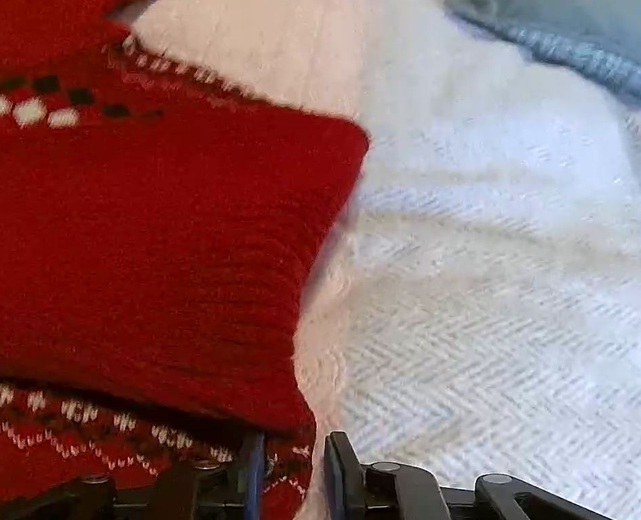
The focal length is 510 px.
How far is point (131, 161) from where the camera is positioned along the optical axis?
0.211m

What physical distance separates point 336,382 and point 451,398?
0.142 feet

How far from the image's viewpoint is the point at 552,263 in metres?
0.234

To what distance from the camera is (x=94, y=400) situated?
0.130m

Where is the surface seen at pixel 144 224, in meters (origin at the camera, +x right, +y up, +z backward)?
(-0.067, 0.015, -0.185)

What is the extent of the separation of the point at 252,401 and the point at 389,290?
85 millimetres

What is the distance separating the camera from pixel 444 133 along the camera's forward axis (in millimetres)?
285

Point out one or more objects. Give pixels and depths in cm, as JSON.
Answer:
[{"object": "sweater", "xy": [60, 233], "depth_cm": 17.7}, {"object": "grey pillow", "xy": [639, 9], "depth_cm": 36.9}, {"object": "bedspread", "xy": [503, 329], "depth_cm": 19.8}]

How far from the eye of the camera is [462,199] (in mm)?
249

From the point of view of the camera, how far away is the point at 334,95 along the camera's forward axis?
0.286 meters

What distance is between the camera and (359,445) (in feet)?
0.502

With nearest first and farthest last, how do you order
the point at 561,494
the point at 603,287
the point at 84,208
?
the point at 561,494 < the point at 84,208 < the point at 603,287

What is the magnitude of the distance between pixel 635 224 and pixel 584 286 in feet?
0.311

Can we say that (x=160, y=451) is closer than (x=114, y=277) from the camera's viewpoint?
Yes

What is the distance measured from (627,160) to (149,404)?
0.363 meters

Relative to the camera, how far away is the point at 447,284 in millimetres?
208

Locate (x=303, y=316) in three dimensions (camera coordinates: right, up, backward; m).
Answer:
(-0.006, -0.020, -0.183)

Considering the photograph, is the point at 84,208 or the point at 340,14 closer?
the point at 84,208
